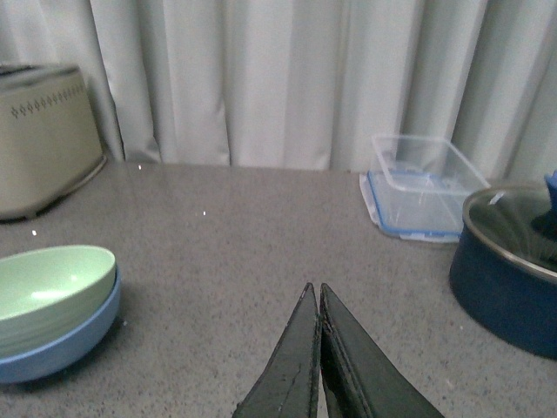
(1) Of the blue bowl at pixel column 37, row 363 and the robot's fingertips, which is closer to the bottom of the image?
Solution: the blue bowl at pixel column 37, row 363
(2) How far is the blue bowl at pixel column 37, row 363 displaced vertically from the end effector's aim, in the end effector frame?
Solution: down 150 millimeters
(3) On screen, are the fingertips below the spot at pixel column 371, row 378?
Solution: no
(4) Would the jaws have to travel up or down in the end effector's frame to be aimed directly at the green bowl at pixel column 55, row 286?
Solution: down
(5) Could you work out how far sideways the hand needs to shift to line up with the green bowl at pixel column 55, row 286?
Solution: left 231 millimeters
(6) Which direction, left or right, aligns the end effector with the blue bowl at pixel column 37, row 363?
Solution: left
